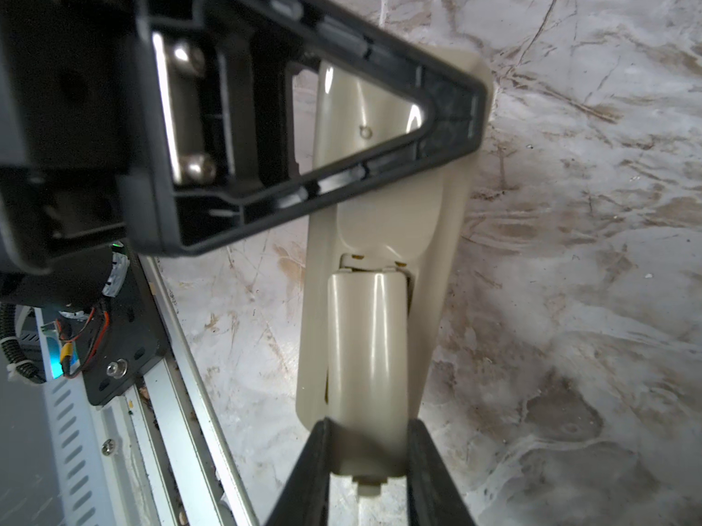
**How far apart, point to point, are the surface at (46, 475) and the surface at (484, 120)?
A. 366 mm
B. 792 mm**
A. 366 mm

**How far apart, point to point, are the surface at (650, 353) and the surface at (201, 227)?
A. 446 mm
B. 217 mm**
B. 217 mm

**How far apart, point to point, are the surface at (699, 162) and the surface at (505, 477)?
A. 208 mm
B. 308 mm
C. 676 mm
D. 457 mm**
A. 208 mm

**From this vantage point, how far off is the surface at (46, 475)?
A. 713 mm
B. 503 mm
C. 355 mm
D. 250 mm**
D. 250 mm

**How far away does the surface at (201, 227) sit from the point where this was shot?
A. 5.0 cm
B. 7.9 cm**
B. 7.9 cm

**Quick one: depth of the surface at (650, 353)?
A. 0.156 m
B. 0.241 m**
A. 0.156 m

